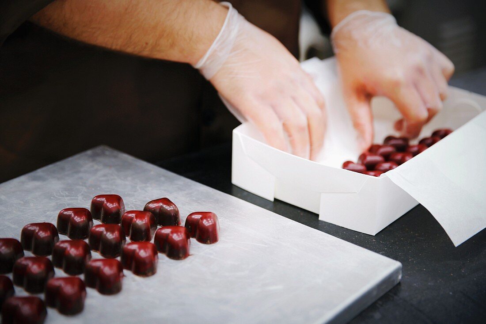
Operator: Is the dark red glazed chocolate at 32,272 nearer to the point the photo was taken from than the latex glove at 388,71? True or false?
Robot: true
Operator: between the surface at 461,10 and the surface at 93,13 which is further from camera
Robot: the surface at 461,10
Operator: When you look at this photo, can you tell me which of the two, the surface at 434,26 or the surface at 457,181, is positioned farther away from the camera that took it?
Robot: the surface at 434,26
